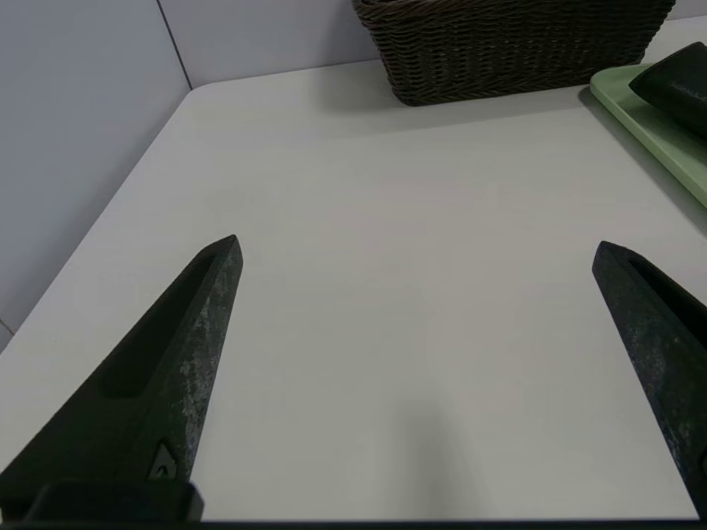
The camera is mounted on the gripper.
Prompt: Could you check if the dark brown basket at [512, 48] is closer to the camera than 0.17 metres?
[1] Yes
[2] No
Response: 2

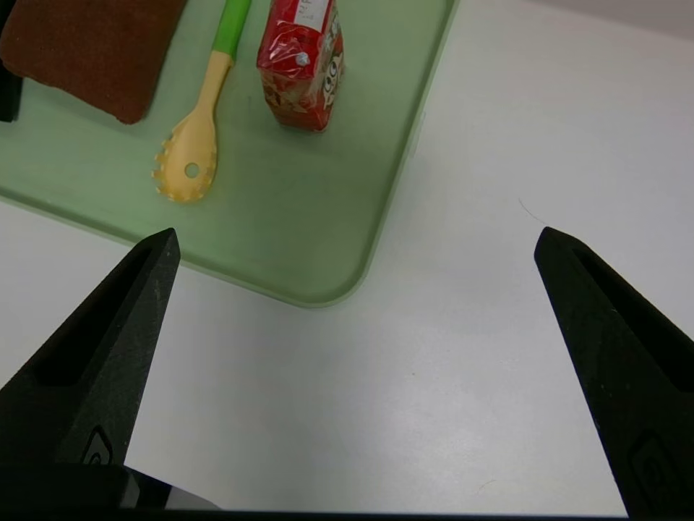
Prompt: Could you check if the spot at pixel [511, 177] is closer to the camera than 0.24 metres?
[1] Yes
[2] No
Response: 2

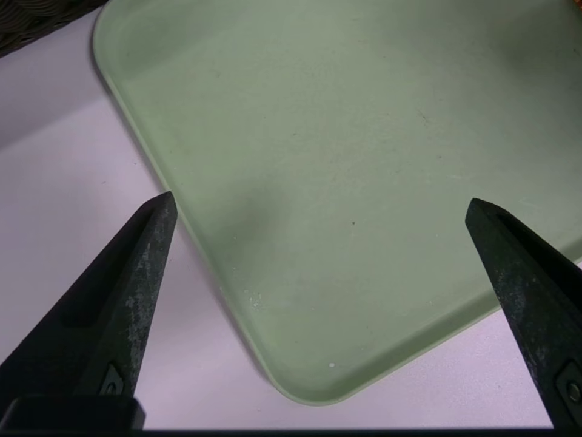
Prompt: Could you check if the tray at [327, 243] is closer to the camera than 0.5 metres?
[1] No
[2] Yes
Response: 2

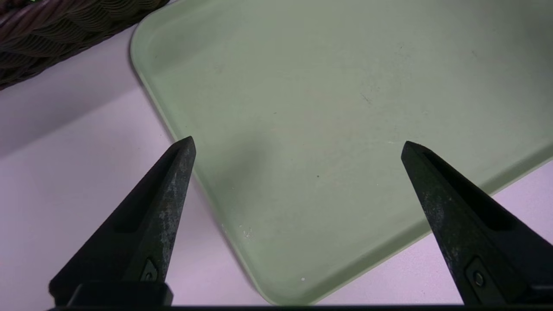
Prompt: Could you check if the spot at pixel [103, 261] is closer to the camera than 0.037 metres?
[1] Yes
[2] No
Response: 2

